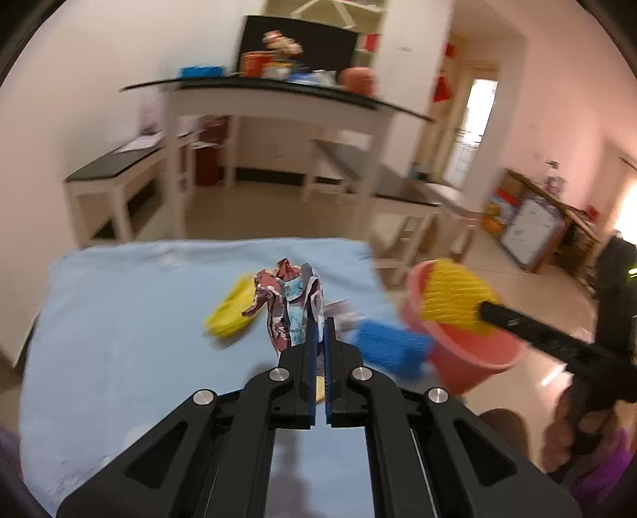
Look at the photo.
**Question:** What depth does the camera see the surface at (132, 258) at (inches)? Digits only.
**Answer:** 10.8

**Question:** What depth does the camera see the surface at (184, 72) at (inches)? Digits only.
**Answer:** 42.0

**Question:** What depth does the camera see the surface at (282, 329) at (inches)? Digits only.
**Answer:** 5.3

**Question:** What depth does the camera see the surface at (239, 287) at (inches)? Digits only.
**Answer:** 10.7

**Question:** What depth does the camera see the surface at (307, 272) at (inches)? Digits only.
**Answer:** 5.8

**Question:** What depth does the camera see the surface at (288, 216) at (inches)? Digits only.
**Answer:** 58.1

